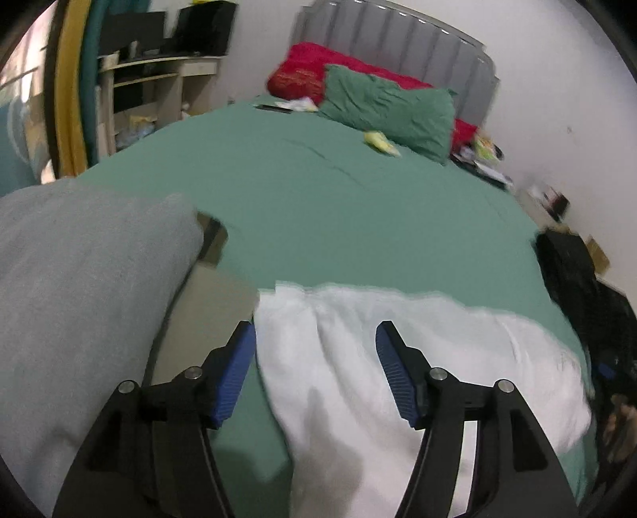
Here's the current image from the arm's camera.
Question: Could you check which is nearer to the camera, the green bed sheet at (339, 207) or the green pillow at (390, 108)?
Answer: the green bed sheet

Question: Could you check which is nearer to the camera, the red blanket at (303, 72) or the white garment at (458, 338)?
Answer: the white garment

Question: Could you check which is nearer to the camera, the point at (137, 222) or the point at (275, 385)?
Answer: the point at (137, 222)

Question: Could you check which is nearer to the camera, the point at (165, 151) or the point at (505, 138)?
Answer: the point at (165, 151)

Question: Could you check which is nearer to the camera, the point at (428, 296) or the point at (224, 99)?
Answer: the point at (428, 296)

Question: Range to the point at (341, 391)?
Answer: 6.9 inches

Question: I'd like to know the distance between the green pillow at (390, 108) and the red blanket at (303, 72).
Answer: 20.3 inches

